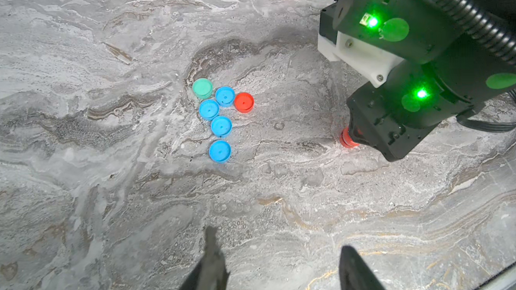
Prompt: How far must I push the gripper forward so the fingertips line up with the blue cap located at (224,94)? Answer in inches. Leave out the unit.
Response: 10.3

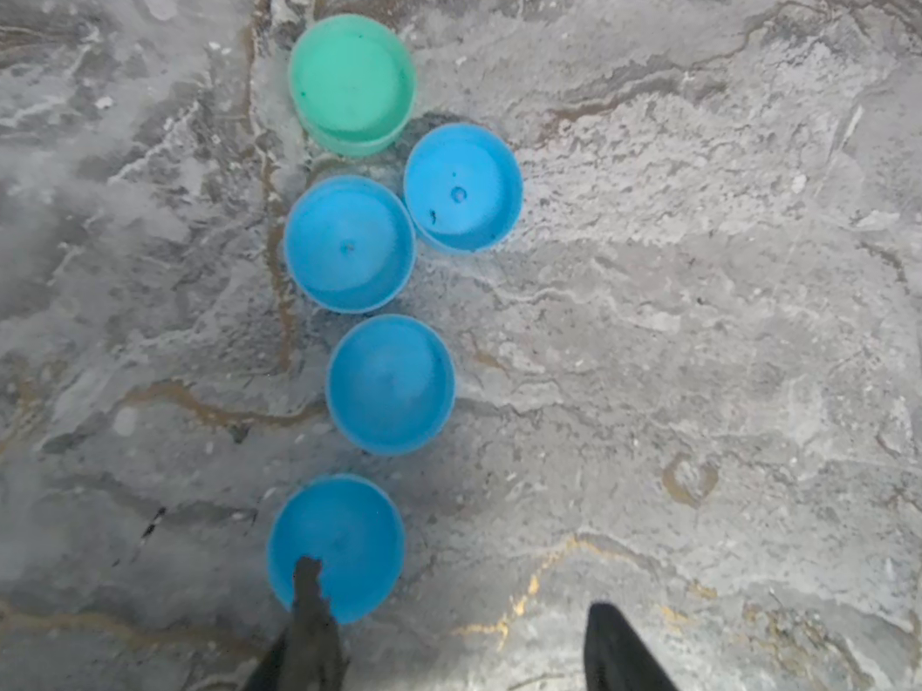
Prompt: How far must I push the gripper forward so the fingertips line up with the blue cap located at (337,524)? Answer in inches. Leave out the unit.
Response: 0.9

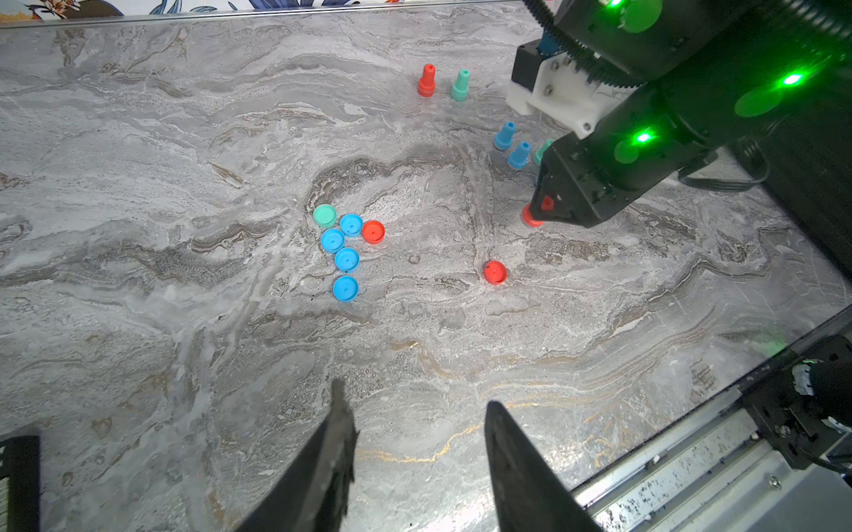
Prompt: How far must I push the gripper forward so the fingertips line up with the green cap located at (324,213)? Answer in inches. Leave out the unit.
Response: 10.5

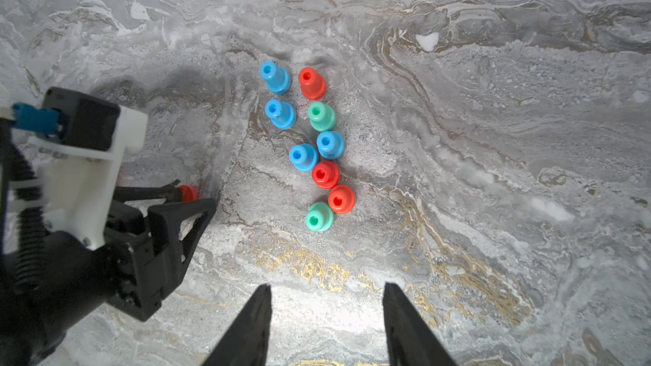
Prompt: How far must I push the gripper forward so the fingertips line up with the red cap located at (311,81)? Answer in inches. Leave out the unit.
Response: 6.9

